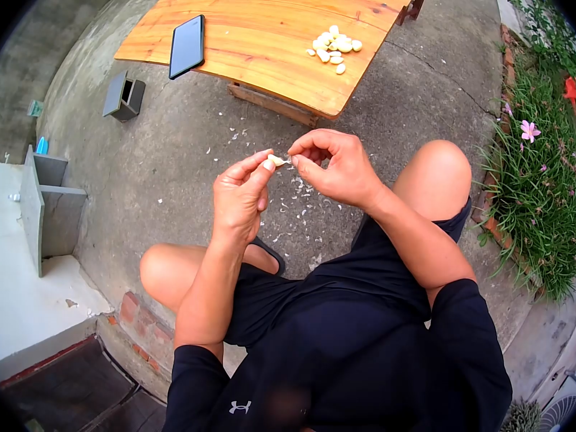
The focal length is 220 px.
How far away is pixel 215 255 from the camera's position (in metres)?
0.305

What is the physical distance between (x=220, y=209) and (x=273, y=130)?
60.4 centimetres

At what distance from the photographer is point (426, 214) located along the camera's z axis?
12.67 inches

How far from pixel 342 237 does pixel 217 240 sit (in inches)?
22.38

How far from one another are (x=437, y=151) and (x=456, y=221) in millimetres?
127

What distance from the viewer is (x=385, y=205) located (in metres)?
0.276

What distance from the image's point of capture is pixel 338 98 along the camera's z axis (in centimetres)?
26.9

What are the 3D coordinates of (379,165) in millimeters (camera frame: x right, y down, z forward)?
(334, -187, 751)

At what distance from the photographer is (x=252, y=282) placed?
0.453 meters

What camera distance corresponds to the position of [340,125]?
0.774 metres

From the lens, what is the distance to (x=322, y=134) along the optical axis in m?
0.265

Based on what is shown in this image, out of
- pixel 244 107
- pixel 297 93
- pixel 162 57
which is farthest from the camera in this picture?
pixel 244 107

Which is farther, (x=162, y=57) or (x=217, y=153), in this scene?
(x=217, y=153)

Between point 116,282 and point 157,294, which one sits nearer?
point 157,294

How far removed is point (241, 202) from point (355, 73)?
0.249m

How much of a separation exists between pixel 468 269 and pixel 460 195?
0.421 ft

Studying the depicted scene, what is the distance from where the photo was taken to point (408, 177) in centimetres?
35.8

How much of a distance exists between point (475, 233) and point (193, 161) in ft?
4.088

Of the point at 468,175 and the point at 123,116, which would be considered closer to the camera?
the point at 468,175

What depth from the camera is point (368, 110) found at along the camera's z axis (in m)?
0.744

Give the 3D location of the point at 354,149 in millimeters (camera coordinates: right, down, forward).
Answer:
(82, -84, 260)

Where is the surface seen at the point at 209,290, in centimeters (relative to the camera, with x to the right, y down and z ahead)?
(-12.2, 11.5, 31.4)

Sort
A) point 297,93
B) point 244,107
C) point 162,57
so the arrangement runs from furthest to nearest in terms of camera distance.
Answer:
point 244,107
point 162,57
point 297,93
